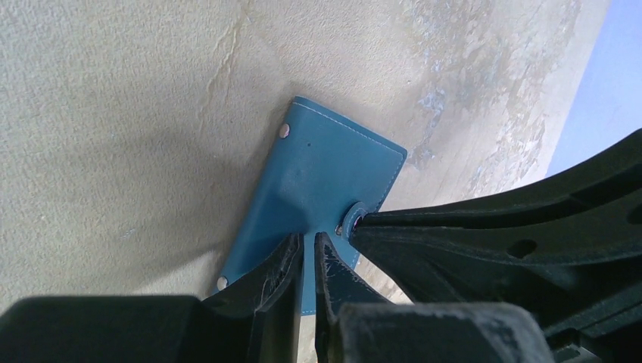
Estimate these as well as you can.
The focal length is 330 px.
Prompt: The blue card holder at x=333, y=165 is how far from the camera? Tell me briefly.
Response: It's roughly 15.2 cm from the lens.

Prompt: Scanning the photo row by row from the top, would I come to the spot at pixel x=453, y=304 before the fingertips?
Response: No.

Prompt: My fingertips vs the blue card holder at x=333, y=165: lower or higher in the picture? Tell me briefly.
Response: The fingertips are lower in the picture.

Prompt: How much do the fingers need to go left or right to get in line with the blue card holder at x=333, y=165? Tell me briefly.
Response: 1.1 cm right to line up with the blue card holder at x=333, y=165.

